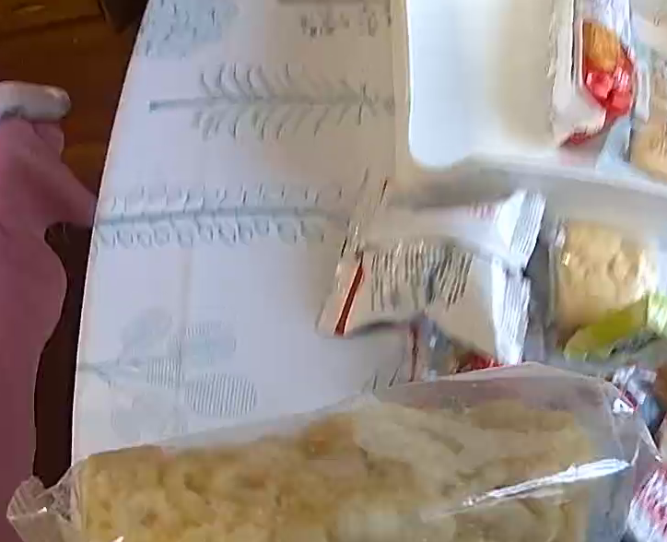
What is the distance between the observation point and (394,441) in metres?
0.085

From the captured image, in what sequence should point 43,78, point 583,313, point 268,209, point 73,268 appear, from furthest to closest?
point 43,78
point 73,268
point 268,209
point 583,313

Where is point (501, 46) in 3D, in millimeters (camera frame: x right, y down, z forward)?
(120, -172, 386)

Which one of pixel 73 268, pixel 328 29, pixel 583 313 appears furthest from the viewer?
pixel 73 268

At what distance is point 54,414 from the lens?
65.5cm

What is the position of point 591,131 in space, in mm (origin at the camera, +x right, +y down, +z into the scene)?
(159, -95, 325)

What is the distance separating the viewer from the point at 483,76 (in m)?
0.374

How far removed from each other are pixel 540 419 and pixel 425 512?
1.12 inches

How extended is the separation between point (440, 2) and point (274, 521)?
41.5 cm

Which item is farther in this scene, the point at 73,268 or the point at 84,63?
the point at 84,63

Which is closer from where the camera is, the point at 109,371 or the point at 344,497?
the point at 344,497

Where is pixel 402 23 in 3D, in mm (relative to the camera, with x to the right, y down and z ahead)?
(35, -135, 283)

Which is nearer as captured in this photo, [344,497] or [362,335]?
[344,497]

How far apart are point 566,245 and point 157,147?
0.254 meters

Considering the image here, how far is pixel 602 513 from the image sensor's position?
0.082 metres

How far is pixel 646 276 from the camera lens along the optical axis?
30.5cm

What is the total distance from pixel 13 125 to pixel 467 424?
0.613 metres

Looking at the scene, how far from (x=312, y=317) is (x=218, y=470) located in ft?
0.770

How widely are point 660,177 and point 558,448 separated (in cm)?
31.9

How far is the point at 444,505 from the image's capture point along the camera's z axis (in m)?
0.075

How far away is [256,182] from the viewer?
1.115ft

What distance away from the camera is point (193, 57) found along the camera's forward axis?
1.221ft

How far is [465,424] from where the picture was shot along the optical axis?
88mm
